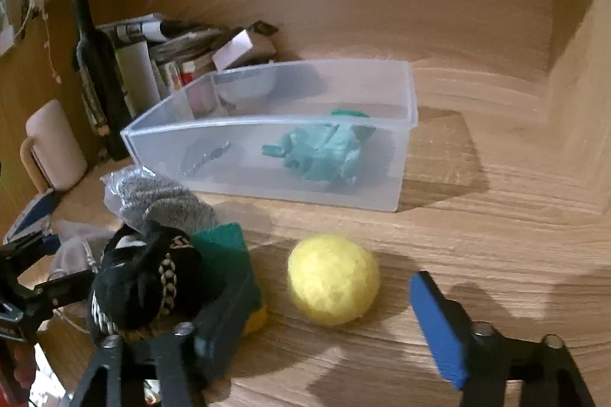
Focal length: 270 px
Input: To shrink the gap between the yellow ball and the dark wine bottle at (117, 101), which way in the picture should the yellow ball be slid, right or left?
(1) left
(2) right
Output: 1
Input: Does a rightward nudge carry the dark wine bottle at (117, 101) toward the centre or away from the centre of the image?
(1) away from the centre
(2) toward the centre
Output: 2
